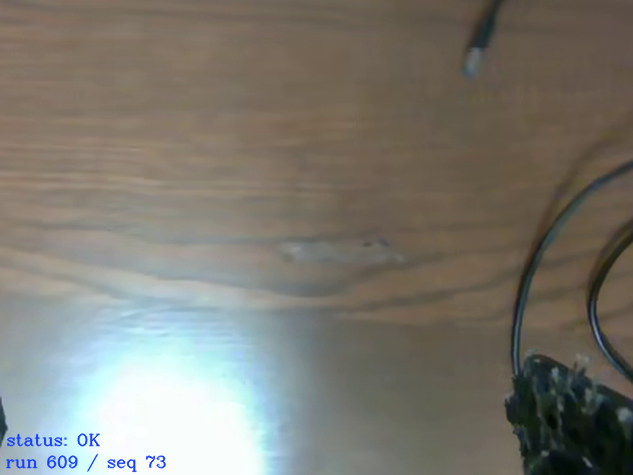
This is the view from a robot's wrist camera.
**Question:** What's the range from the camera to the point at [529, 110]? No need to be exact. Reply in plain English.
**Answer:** The point at [529, 110] appears at a camera distance of 347mm.

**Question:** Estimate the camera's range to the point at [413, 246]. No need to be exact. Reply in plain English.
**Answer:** The camera's distance to the point at [413, 246] comes out to 353mm.

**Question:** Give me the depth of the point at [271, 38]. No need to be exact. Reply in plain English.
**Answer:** Along the camera's viewing axis, the point at [271, 38] is 333mm out.

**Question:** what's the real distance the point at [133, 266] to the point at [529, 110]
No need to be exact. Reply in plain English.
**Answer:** The point at [529, 110] lies at a distance from the point at [133, 266] of about 280mm.

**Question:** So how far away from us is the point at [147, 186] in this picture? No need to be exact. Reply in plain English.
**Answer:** The point at [147, 186] lies at roughly 339mm from the camera.

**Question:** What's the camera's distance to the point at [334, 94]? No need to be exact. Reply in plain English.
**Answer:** The camera's distance to the point at [334, 94] comes out to 339mm.

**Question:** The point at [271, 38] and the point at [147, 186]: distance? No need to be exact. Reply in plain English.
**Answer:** Measured in 3D, the distance from the point at [271, 38] to the point at [147, 186] is 128mm.

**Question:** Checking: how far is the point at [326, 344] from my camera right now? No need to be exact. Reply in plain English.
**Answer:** In this image, the depth of the point at [326, 344] is roughly 358mm.

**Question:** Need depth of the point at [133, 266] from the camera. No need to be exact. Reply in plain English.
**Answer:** The camera is separated from the point at [133, 266] by 344mm.

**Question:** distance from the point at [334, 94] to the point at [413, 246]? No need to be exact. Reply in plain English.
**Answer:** The Euclidean distance from the point at [334, 94] to the point at [413, 246] measures 113mm.

